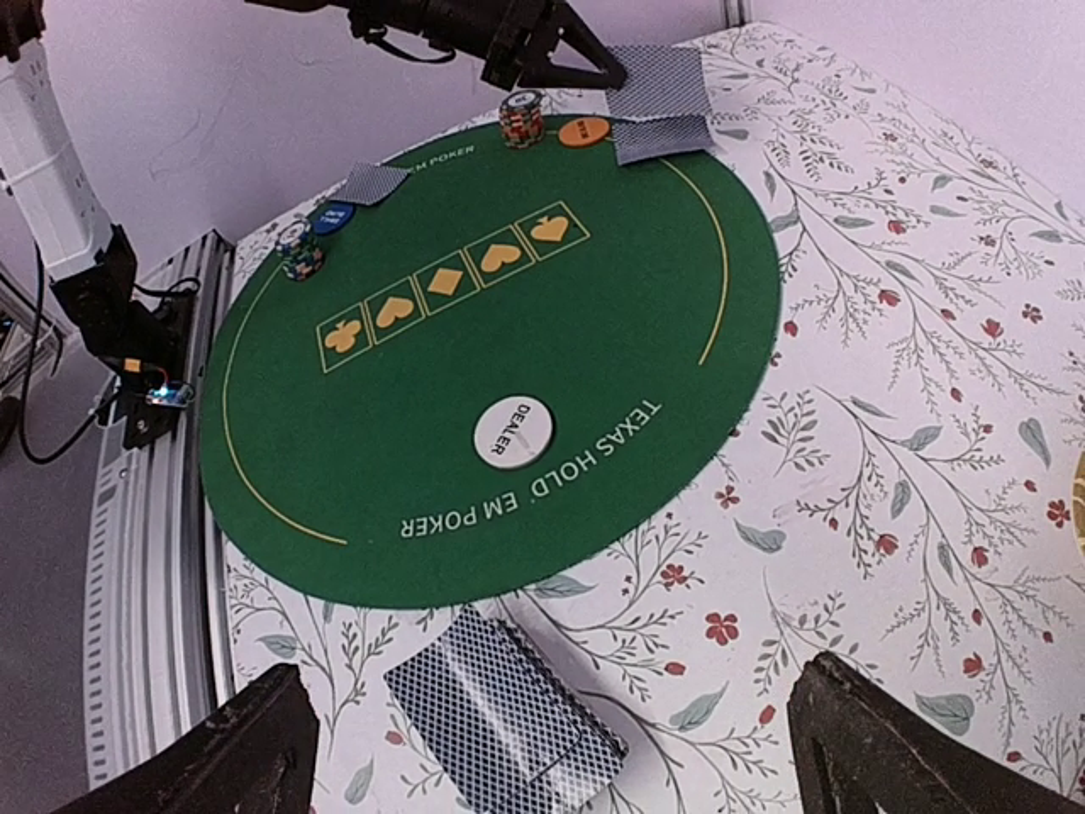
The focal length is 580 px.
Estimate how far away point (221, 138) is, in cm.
55.1
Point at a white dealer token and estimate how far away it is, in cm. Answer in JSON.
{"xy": [514, 431], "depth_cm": 33.6}
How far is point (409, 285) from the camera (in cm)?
44.0
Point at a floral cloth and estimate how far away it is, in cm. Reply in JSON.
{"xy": [879, 518], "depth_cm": 25.6}
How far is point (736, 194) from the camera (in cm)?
40.5
